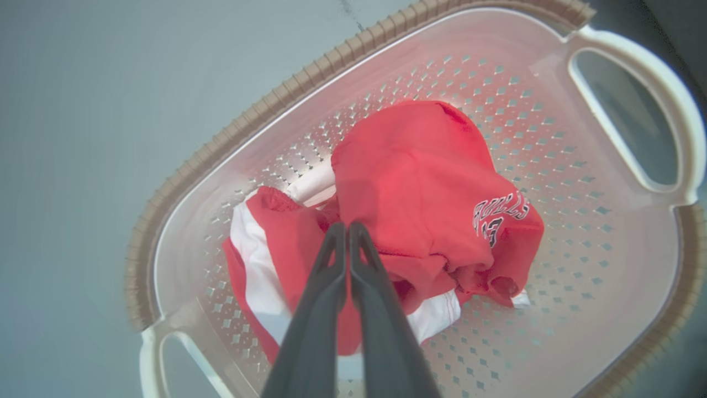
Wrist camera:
Depth to the spot at pixel x=569, y=130, please. Roughly is fine.

0.16 metres.

Estimate the extra distance from the camera to the spot at pixel x=69, y=42 compared with the spot at pixel x=585, y=218. Roughly is fine.

0.10 metres.

I need the actual distance from the spot at pixel x=536, y=186 to the spot at pixel x=256, y=176, not the on-screen one. Roughly is fine.

0.21 metres.

From this vantage point, how far off is the spot at pixel x=467, y=68? Roughly is fine.

0.17 metres.

Say whether the spot at pixel x=236, y=184 is located less than 0.1 metres from the camera that shot this.

No.

Is the spot at pixel x=256, y=176 further back in the scene than the spot at pixel x=536, y=186?

No.

Give an estimate of the distance between the spot at pixel x=467, y=68 and the spot at pixel x=585, y=218. Roughly is fine.

0.13 metres.

Please estimate how far the spot at pixel x=569, y=130 lies from the spot at pixel x=69, y=42. Roughly is fine.

0.48 metres.

